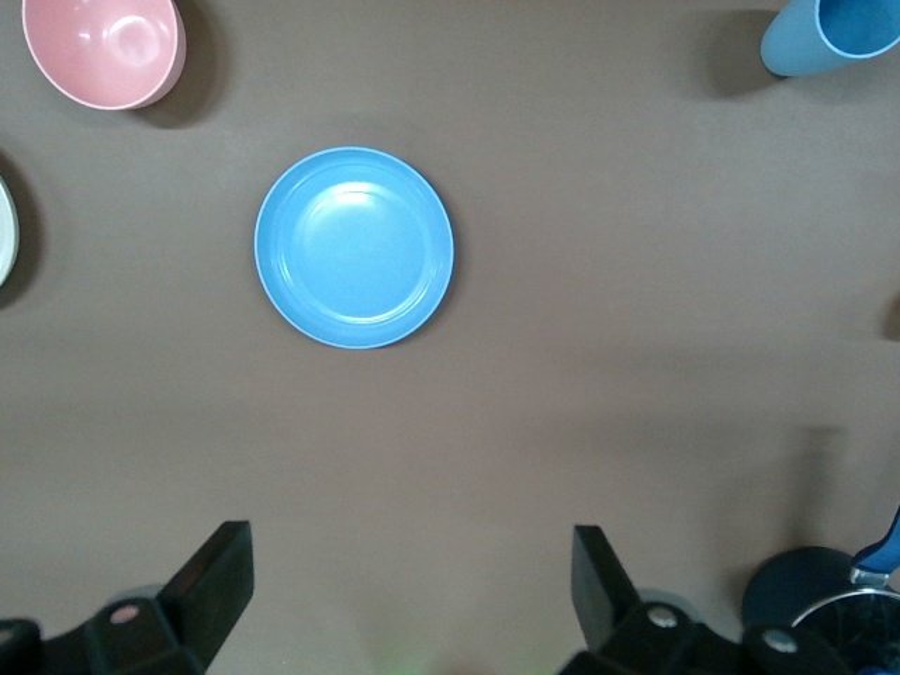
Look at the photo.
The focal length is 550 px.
the blue plate est. width (centimeters): 20.1
